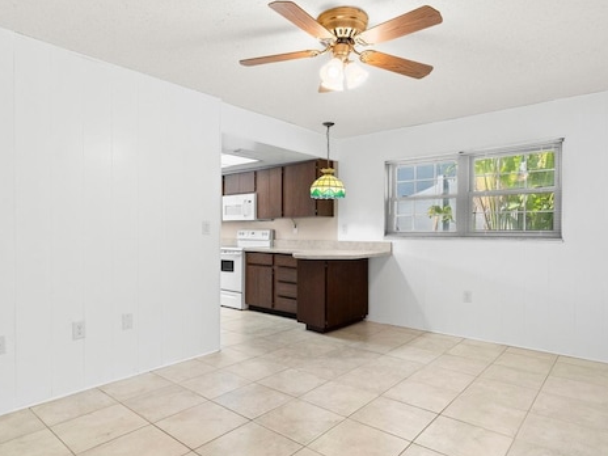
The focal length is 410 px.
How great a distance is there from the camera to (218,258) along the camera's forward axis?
378 centimetres

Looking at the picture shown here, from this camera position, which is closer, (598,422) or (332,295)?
(598,422)

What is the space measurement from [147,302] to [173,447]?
1.38m

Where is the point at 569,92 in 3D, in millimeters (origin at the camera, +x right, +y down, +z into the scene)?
(2320, -1187, 3629)

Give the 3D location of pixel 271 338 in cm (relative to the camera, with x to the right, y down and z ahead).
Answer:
(-33, 114, 424)

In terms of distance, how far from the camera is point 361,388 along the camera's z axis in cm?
294

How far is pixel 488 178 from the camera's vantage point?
441cm

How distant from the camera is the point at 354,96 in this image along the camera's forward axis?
12.3ft

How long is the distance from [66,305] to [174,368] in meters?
0.99

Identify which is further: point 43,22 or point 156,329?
point 156,329

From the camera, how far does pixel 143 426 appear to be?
2.34m

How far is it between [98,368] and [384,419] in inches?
79.9

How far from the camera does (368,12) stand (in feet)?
7.43

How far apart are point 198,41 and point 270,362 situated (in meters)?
2.53

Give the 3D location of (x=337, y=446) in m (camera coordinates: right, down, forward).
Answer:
(0.17, 1.15, 2.16)

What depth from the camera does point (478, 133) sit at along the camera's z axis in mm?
4339

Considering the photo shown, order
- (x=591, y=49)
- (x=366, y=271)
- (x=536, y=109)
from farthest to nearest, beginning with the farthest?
(x=366, y=271) → (x=536, y=109) → (x=591, y=49)

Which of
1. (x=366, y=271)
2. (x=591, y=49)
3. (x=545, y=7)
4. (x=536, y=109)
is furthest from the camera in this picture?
(x=366, y=271)

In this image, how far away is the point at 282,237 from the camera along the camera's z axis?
6187mm

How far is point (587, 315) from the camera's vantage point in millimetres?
3672

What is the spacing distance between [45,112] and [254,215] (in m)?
3.69

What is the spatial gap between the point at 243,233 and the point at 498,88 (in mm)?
4233
